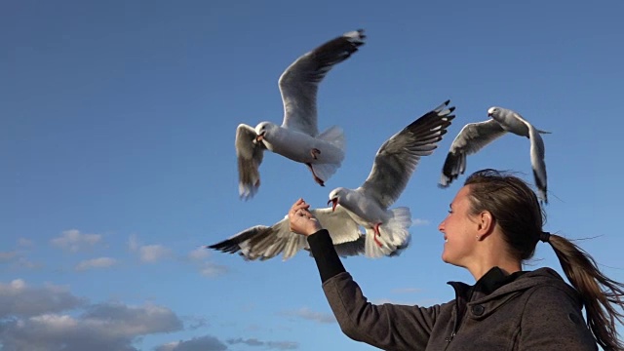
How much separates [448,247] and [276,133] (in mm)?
4751

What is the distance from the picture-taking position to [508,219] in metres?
1.85

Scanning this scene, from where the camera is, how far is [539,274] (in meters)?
1.71

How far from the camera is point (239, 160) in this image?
6.76 meters

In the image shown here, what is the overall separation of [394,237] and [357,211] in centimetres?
45

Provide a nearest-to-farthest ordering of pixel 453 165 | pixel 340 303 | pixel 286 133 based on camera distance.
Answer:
pixel 340 303, pixel 286 133, pixel 453 165

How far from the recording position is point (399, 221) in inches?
307

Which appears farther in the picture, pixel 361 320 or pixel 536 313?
pixel 361 320

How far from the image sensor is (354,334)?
1987 mm

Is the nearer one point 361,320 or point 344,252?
point 361,320

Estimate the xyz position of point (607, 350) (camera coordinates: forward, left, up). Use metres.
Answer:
(1.83, -0.67, -0.40)

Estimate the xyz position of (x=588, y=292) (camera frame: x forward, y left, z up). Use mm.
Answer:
(1863, -637, -268)

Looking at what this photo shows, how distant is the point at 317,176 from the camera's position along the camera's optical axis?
6.40 meters

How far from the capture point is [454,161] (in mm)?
9398

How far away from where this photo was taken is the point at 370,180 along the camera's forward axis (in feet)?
25.4

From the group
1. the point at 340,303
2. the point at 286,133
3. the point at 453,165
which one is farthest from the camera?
the point at 453,165

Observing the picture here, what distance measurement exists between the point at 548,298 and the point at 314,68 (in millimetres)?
6252

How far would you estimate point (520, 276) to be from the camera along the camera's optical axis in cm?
175

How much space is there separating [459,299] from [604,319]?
33cm

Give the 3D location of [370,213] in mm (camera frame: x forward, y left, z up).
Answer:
(7668, -559, -356)

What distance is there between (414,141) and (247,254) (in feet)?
6.74

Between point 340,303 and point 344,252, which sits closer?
point 340,303

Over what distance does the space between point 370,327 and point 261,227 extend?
5112mm
